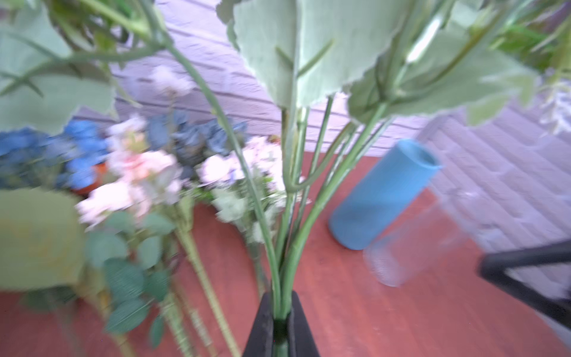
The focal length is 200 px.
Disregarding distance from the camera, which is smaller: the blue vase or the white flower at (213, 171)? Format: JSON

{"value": "white flower"}

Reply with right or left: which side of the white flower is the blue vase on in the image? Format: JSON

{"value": "right"}

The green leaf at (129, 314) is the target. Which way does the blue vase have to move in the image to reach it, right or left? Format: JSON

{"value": "left"}

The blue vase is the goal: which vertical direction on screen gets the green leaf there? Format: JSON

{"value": "up"}

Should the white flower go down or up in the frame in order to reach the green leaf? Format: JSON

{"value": "down"}

